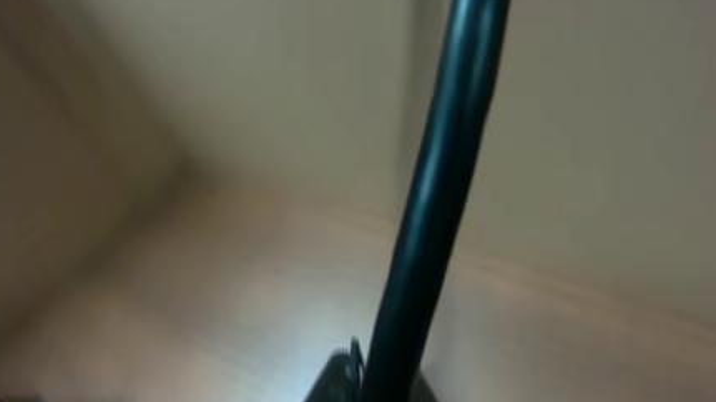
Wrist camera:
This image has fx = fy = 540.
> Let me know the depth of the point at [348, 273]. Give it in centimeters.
74.3
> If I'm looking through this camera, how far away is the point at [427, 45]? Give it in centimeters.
46.4
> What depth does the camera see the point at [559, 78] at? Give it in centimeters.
41.2
